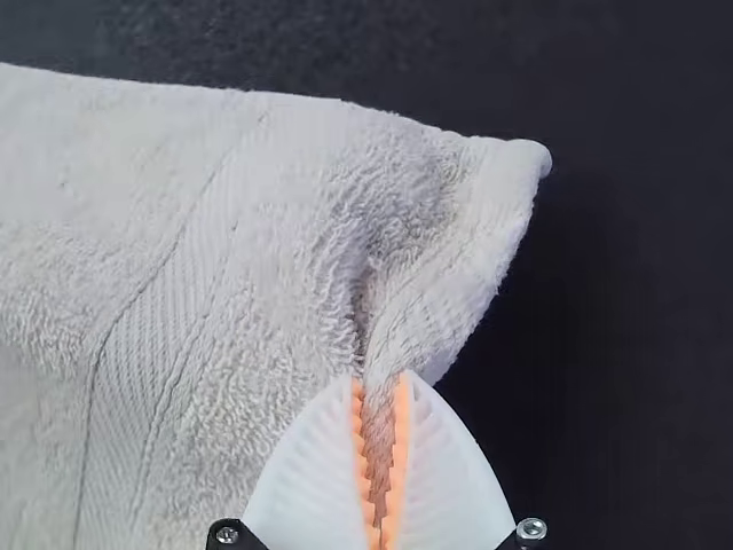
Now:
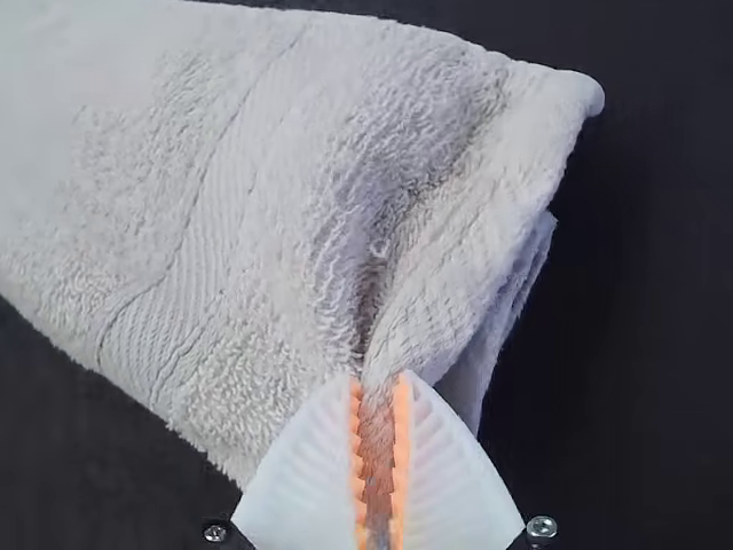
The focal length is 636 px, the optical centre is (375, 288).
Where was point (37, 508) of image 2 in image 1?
out of view
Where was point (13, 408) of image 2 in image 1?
out of view
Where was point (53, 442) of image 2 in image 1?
out of view
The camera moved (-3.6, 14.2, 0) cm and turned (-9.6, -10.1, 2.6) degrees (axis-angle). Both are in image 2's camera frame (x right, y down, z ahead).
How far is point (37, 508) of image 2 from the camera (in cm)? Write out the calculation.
Match in image 1: out of view, so can't triangulate
Depth by eye ~ 16.4 cm
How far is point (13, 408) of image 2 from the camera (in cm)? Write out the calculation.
Match in image 1: out of view, so can't triangulate
Depth by eye ~ 17.4 cm
